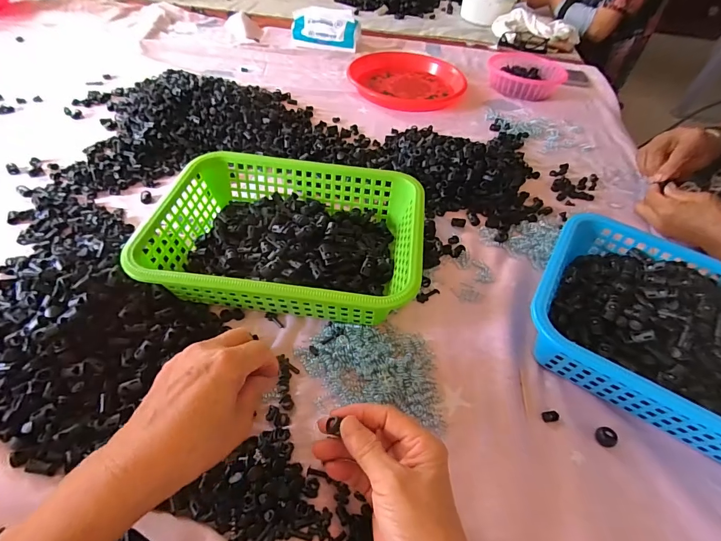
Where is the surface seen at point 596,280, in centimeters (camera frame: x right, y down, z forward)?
(26.5, 1.1, 42.3)

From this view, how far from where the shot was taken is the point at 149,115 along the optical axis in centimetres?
62.5

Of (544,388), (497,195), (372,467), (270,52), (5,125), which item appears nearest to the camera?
(372,467)

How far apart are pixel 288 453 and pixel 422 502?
0.447 ft

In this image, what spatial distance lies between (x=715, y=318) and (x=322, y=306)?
1.261ft

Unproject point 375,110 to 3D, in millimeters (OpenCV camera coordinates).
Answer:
(31, -325, 768)

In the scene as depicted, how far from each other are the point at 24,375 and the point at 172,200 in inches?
8.57

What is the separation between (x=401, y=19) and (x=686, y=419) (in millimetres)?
1202

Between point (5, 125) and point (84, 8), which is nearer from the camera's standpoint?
point (5, 125)

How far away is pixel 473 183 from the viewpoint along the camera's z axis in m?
0.574

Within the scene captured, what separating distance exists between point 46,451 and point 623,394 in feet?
1.683

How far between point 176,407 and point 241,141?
19.15 inches

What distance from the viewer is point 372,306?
1.247 ft

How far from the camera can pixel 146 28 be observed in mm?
958

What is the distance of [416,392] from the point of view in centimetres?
37.2

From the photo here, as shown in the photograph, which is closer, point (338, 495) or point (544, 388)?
point (338, 495)

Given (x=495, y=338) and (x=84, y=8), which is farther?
(x=84, y=8)

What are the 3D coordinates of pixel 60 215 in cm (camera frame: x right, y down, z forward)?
(-39.6, -7.3, 49.7)

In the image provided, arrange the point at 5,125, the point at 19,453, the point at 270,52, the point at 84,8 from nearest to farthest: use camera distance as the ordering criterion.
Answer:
the point at 19,453 → the point at 5,125 → the point at 270,52 → the point at 84,8

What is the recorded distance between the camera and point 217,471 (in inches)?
12.24

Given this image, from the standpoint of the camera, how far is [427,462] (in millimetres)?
264

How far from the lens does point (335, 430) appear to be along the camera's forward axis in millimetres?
285

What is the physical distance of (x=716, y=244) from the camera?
505 millimetres
